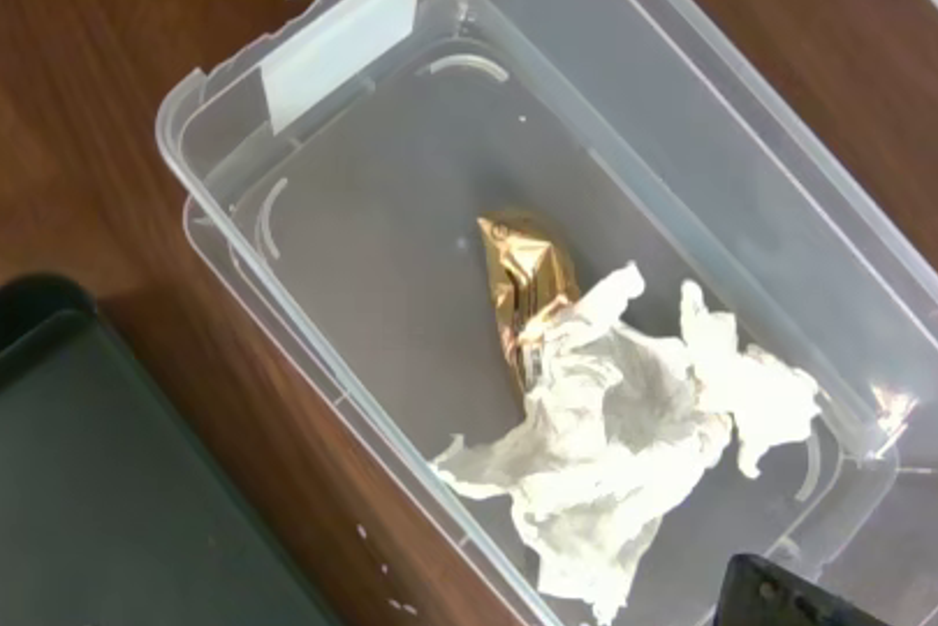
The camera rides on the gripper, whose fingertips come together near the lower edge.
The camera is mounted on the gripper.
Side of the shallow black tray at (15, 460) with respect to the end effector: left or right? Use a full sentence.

To line up with the shallow black tray at (15, 460), the gripper must shift left.

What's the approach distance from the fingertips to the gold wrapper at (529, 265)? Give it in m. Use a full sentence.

Moving straight along its axis, the tool tip reaches the level of the gold wrapper at (529, 265) after 0.242 m.

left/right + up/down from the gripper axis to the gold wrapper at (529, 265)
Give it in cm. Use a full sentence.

The sideways and vertical offset from the gripper's axis to the gold wrapper at (529, 265) is 7.5 cm right and 4.7 cm down.

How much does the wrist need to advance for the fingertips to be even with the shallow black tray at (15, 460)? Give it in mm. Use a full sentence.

Looking down the gripper's axis, the fingertips are behind the shallow black tray at (15, 460) by 206 mm.

